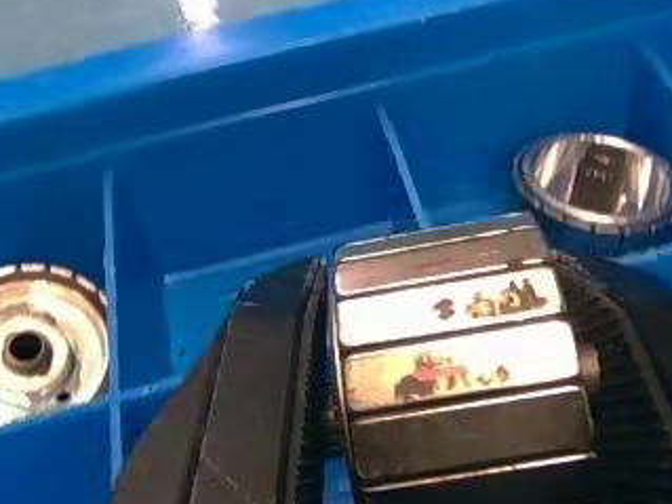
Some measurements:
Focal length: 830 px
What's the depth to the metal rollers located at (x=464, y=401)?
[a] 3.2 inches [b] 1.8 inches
a
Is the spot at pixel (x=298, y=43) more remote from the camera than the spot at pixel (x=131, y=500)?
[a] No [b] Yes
b
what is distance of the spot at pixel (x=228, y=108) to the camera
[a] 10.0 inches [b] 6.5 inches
b
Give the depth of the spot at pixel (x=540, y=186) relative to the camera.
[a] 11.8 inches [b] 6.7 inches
b
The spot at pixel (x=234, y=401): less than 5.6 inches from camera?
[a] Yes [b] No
a
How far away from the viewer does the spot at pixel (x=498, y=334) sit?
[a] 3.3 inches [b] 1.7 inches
a
